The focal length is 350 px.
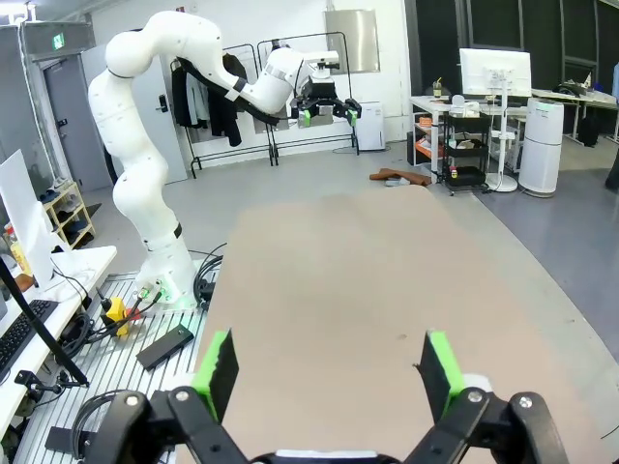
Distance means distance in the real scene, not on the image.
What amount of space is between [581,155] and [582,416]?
185.28 inches

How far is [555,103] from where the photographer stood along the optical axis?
7.346ft

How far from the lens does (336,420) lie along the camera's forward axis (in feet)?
1.423

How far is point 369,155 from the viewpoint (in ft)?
13.169

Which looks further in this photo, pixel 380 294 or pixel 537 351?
pixel 380 294

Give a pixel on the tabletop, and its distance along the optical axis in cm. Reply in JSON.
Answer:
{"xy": [358, 279], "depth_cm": 69.1}

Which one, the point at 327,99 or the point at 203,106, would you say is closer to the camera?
the point at 327,99

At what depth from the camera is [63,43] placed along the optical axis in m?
2.851

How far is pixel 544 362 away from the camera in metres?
0.440

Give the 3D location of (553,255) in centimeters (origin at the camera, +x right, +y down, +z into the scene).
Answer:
(167.2, 10.3, 196.0)

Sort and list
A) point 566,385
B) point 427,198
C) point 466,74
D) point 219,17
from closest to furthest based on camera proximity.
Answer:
point 566,385, point 427,198, point 466,74, point 219,17

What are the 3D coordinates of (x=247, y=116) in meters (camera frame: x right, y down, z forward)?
(-0.775, -1.526, 4.010)

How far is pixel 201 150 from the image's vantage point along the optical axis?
4204 mm

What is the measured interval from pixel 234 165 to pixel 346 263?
3801mm

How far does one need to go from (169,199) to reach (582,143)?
5740 millimetres

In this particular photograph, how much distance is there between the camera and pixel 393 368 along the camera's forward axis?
1.623 ft

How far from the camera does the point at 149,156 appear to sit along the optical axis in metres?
0.778

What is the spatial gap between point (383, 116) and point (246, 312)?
3.843 meters
